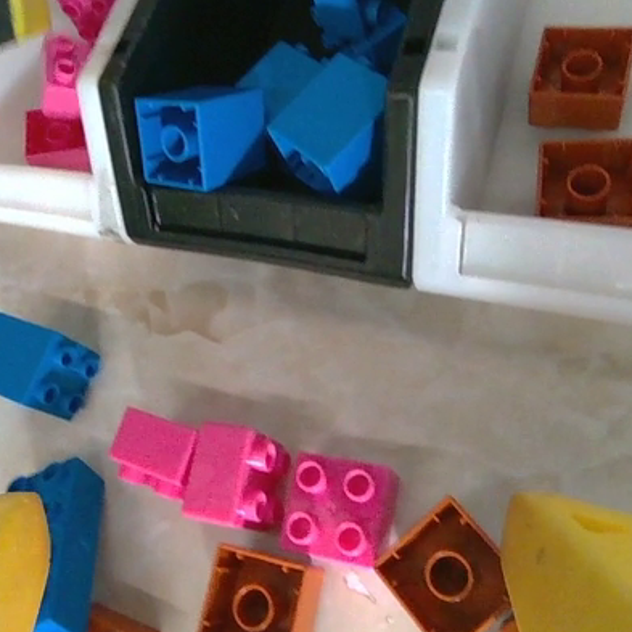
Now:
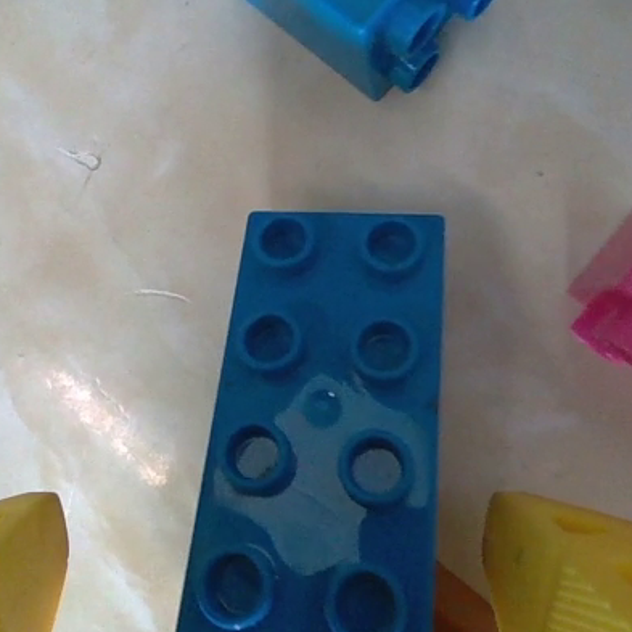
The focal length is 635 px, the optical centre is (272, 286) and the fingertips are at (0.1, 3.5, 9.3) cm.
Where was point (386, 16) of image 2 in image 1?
[32, 394]
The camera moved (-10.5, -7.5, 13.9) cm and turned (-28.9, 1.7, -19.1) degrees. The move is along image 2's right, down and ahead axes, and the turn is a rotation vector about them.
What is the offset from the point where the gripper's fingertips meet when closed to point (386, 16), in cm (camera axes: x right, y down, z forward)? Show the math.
In image 1: (32, 394)
Lens distortion: small
Corrected for the turn = (32, 394) rotated by (28.9, -1.7, 19.1) degrees = (23, -30)
Parallax in x = 23 - 386 = -363 px
Pixels from centre = 23 - 272 = -249 px
Depth = (focal length * move right - pixels from centre * move ahead) / parallax = (635 * (-10.5) - (-249) * 13.9) / (-363) = (-6667.5 - (-3461.1)) / (-363) = -3206.4 / (-363) = 8.8 cm
Right of the camera = (x - centre x) * depth / focal length = (386 - 272) * 8.8 / 635 = 1.6 cm
Down from the camera = (y - centre y) * depth / focal length = (16 - 286) * 8.8 / 635 = -3.7 cm
From the fingertips = (right, down, depth) - fingertips = (1.6, -3.7, 8.8) - (0.1, 3.5, 9.3) = (1.5, -7.2, -0.5) cm
Between the fingers? no
